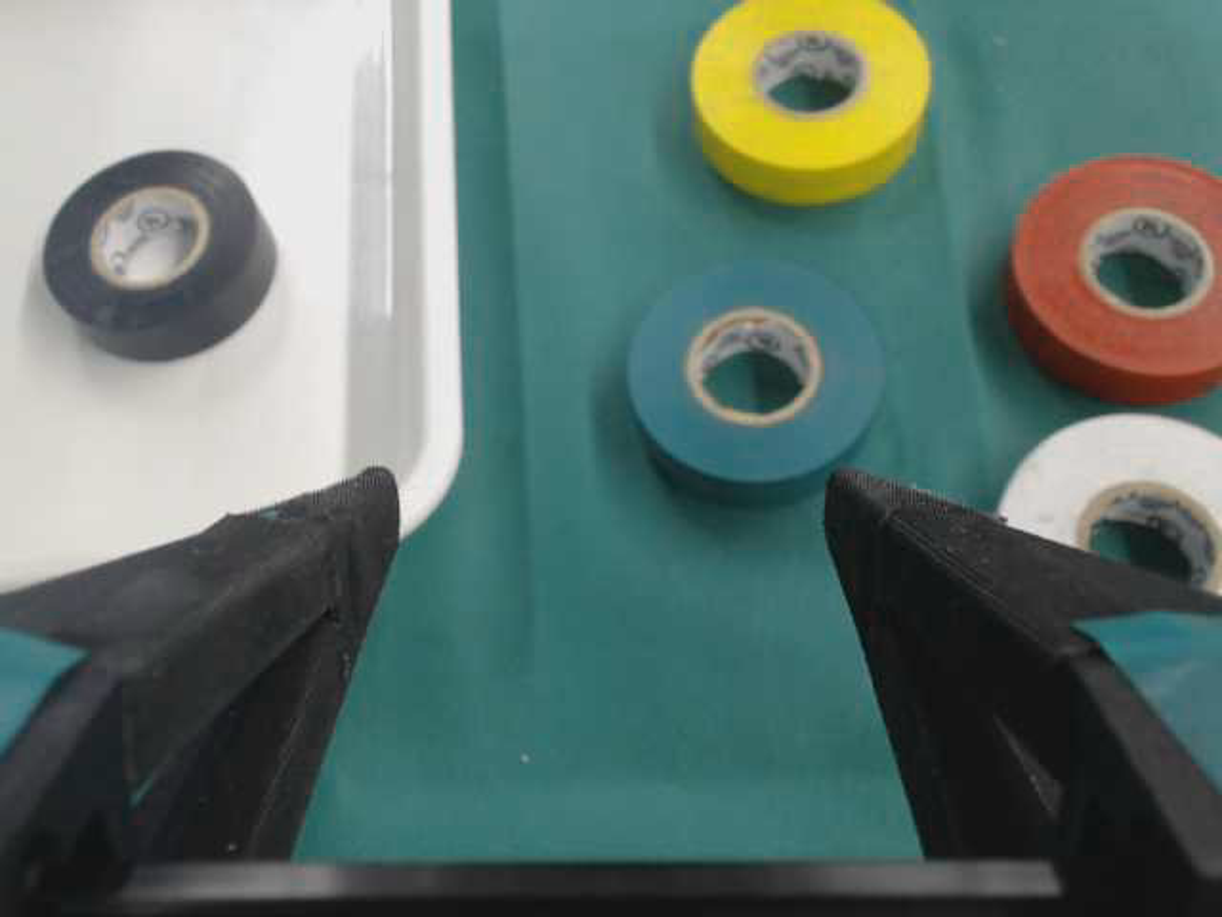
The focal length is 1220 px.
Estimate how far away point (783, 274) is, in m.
0.35
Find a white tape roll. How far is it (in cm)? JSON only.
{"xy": [1138, 469], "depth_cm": 31.6}
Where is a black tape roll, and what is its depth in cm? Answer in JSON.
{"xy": [159, 256], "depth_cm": 39.0}
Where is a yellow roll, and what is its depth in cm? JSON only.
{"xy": [783, 153], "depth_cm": 37.1}
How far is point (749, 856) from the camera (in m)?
0.30
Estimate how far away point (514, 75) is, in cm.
41.7
